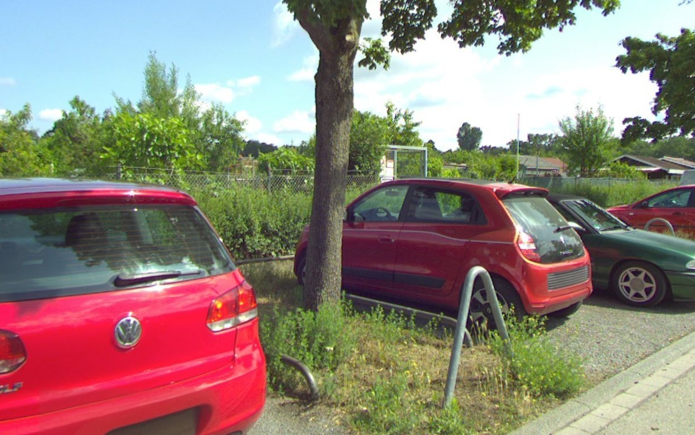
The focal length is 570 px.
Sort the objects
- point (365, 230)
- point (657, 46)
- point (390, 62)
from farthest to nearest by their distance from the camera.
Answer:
1. point (657, 46)
2. point (365, 230)
3. point (390, 62)

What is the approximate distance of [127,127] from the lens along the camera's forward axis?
41.6ft

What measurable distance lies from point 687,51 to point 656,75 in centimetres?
101

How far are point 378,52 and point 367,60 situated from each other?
11cm

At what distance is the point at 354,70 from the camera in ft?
16.9

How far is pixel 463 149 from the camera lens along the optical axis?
72651mm

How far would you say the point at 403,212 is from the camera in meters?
6.58

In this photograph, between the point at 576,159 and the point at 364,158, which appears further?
the point at 576,159

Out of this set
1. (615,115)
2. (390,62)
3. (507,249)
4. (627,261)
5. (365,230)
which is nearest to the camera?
(390,62)

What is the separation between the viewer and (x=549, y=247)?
18.7 ft

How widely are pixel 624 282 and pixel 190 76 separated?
1078 inches

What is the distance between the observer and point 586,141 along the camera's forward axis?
98.6ft

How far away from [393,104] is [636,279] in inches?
653

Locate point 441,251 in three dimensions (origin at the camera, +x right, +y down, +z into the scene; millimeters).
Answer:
(971, 337, 6147)

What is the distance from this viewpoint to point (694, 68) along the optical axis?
1681cm

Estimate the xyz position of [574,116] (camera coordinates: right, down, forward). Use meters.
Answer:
(12.09, -5.26, 31.72)

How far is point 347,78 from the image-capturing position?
16.5 ft

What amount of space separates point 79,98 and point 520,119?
21958 mm

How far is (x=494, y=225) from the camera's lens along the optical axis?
5.89 m

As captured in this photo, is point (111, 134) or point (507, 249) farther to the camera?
point (111, 134)

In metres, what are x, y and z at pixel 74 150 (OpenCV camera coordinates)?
(-9.01, -2.10, 17.88)

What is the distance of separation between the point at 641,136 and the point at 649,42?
9.85ft
